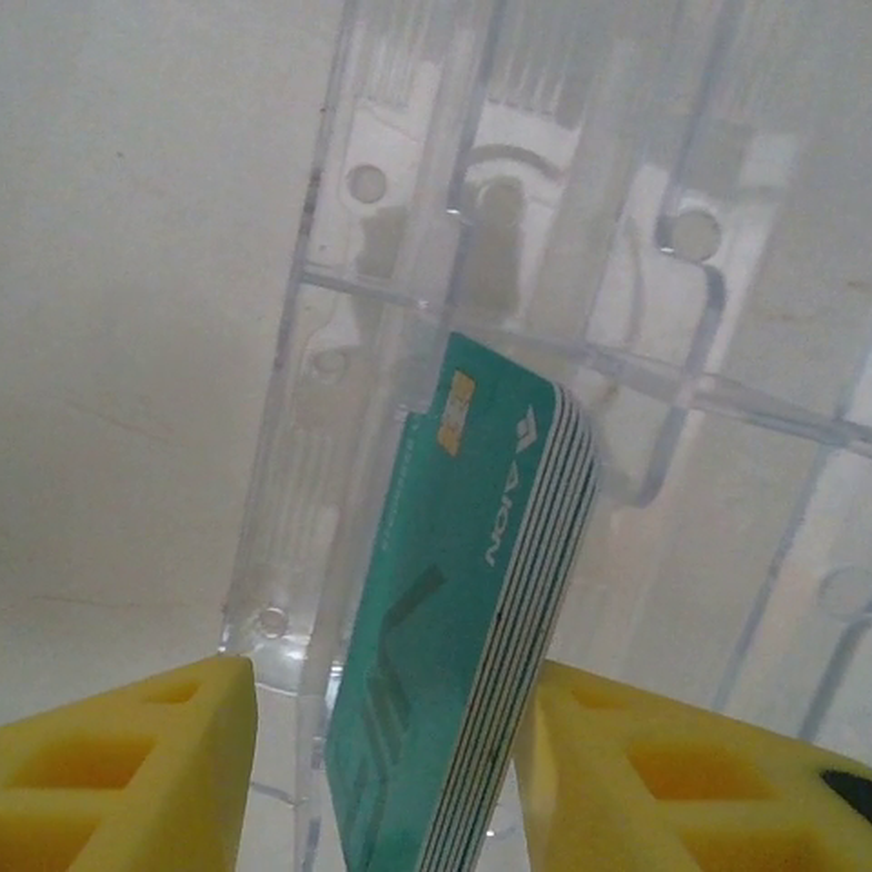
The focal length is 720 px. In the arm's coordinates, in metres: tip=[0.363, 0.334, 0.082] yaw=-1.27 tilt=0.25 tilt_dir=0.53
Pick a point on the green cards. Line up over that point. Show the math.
Green cards: at (471, 618)
Where the gripper would land: (388, 650)
Gap right in the picture ≈ 0.011 m
Gap up in the picture ≈ 0.011 m
Picture right, in the arm's axes = (cos(yaw), sin(yaw)) = (cos(-1.27), sin(-1.27)) = (0.296, -0.955)
Picture up, in the arm's axes = (-sin(yaw), cos(yaw)) = (0.955, 0.296)
Move = gap right × picture right + gap up × picture up = 0.011 × (0.296, -0.955) + 0.011 × (0.955, 0.296) = (0.014, -0.007) m
Goal = tip + move = (0.363, 0.334) + (0.014, -0.007) = (0.377, 0.327) m
Distance to move = √(0.014² + (-0.007)²) = 0.016 m
Lined up before moving (within 0.02 m)? 0.016 < 0.02, so yes
